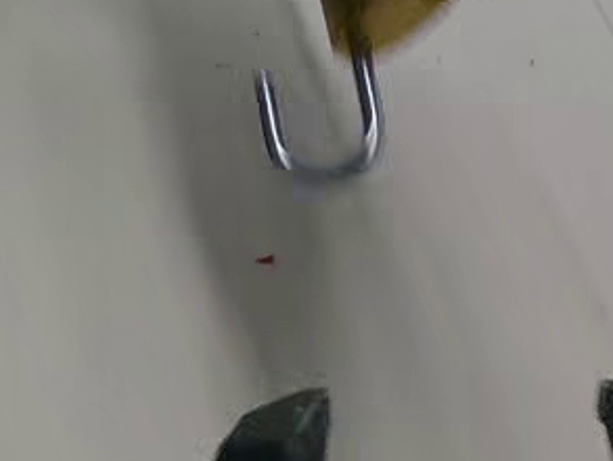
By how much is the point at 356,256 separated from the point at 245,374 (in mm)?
61

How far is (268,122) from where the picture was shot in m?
0.286

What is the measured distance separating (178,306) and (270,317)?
0.026 meters

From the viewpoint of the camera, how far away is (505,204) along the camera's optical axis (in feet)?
1.005

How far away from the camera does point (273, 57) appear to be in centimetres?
30.8

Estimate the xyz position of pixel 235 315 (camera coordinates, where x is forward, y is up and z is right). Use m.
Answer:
(0.230, -0.024, -0.019)

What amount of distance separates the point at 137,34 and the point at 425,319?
0.135 m

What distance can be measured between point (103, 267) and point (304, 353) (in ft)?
0.192

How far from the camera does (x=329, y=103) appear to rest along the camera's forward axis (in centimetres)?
30.3

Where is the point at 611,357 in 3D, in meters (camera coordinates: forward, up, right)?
(0.276, -0.044, 0.106)

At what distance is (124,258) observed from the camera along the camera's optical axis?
0.229 meters

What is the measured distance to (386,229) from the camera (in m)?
0.274

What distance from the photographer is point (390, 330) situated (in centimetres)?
24.7

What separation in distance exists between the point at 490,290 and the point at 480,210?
0.037 metres

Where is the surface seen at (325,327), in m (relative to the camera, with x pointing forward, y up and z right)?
(0.239, -0.028, 0.006)

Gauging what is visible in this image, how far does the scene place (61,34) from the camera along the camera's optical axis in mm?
276

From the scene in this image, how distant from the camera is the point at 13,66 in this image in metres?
0.260

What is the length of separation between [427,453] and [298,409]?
0.477ft
